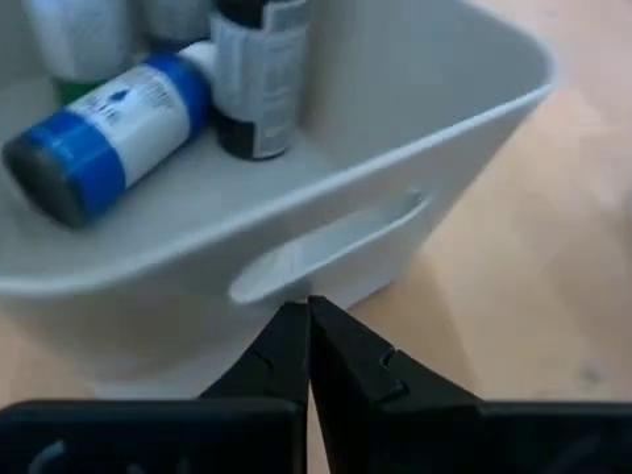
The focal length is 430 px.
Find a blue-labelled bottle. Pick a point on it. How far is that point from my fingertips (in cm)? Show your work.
Where the fingertips would meet: at (306, 310), depth ≈ 10.9 cm
Blue-labelled bottle: at (99, 132), depth ≈ 14.9 cm
Forward = object depth − fingertip depth = 14.9 − 10.9 = 4.0 cm
Right of the fingertips ≈ -6.9 cm
Down from the fingertips ≈ -5.6 cm
Distance = √(forward² + right² + down²) = √(4.0² + (-6.9)² + (-5.6)²) = 9.7 cm
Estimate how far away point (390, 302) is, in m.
0.150
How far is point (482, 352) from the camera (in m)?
0.141
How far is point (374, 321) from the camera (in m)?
0.145
